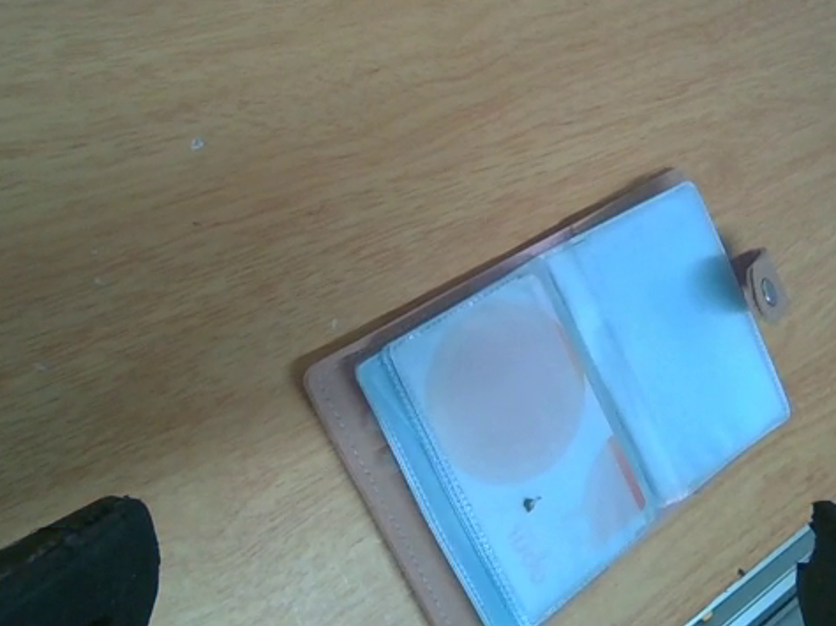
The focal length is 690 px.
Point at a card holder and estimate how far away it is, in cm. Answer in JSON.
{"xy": [519, 425], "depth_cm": 20.5}
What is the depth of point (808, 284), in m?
0.28
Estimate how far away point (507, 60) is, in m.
0.23
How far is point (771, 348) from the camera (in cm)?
27.0
